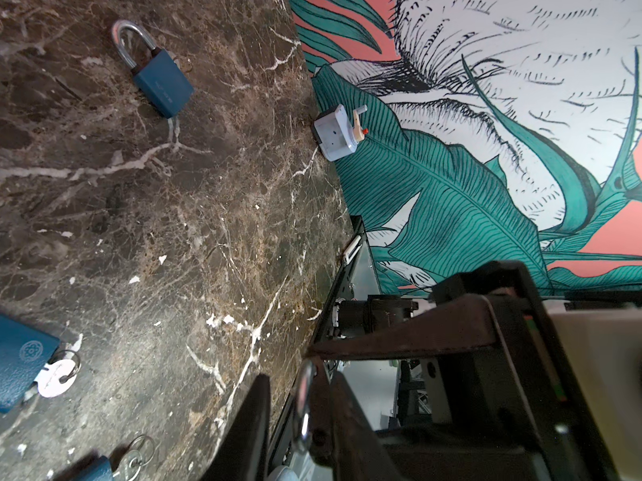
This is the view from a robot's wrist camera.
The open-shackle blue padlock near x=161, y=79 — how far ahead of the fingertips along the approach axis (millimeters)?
approximately 207 mm
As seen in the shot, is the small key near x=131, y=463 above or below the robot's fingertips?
below
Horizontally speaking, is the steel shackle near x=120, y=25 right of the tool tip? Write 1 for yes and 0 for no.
0
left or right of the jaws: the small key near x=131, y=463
left
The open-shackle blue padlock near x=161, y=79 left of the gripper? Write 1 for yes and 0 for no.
1
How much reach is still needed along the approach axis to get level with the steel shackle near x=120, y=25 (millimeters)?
approximately 203 mm
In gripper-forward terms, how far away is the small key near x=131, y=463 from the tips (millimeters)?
approximately 43 mm
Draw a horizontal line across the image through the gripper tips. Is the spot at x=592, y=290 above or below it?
above
